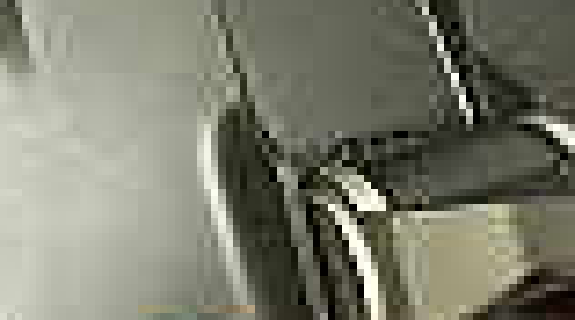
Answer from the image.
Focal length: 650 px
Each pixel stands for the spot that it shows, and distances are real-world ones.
A straight line from the spot at [258, 141] to the spot at [556, 163] would be 17.4 centimetres long.
The segment joining the spot at [484, 90] and the spot at [98, 316] has a length of 32.3 centimetres.
Depth-wise, of the spot at [98, 316] and the spot at [389, 120], the nearer is the spot at [98, 316].
Of the two, the spot at [258, 141] and the spot at [484, 90], the one nearest the camera is the spot at [258, 141].
The 3D distance between the spot at [389, 120] and the spot at [447, 309] comes to 21.0 centimetres.
From the viewpoint of this photo, the spot at [353, 178] is 37.1 centimetres away.
In camera coordinates, the spot at [447, 309] has a depth of 31.1 centimetres.
